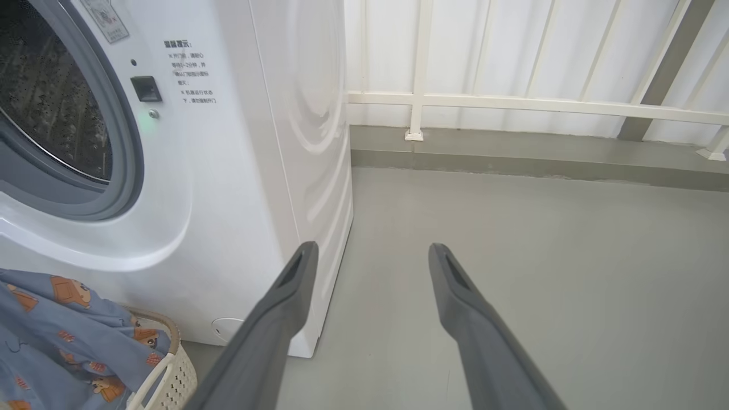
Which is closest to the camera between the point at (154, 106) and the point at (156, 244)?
The point at (154, 106)

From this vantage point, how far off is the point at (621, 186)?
88 centimeters

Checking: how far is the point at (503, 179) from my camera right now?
93 centimeters

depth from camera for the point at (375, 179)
95 centimeters

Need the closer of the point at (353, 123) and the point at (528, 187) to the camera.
The point at (528, 187)

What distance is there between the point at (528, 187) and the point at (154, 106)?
95 centimeters

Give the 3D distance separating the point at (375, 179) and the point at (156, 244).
68 centimeters

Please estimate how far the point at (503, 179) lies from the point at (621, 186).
37 centimeters

